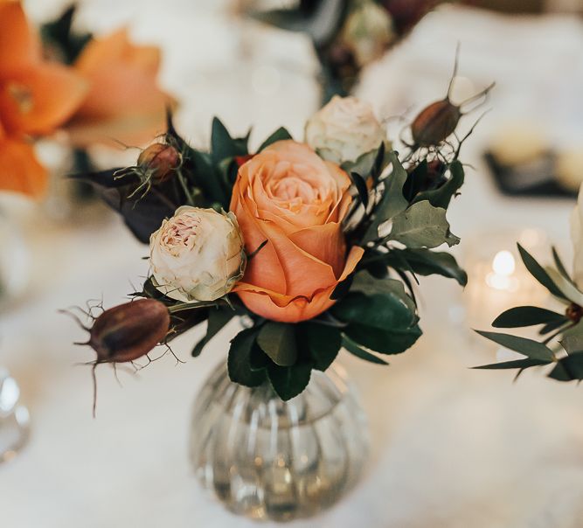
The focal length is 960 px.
I'm wondering whether the cream rose seen at (197,254) is less wide than 20 mm. Write 1 for yes and 0 for no. 0
Along its longest axis, how long is the orange petal seen at (296,304)? A rough figure will do. 48 mm
Along its longest axis, how long is the orange rose seen at (292,231)? A rough figure will do. 70 mm
Quick check: width of the orange rose seen at (292,231)? A rough figure will do. 45 mm
